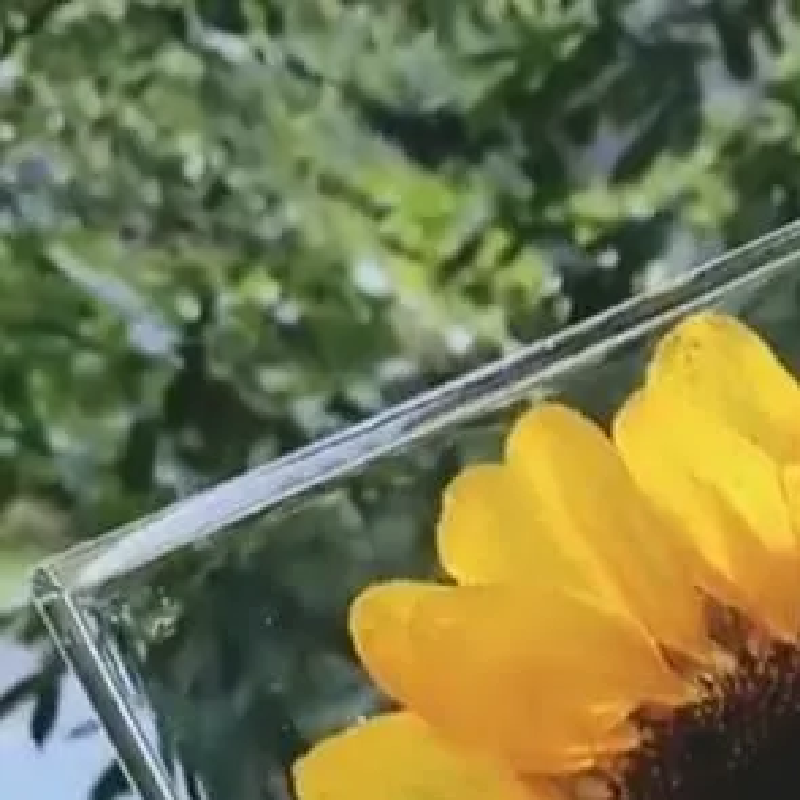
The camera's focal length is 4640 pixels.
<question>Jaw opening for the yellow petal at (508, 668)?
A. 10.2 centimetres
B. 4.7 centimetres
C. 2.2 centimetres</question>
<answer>C</answer>
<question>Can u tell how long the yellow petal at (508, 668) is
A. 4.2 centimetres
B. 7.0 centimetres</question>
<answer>A</answer>
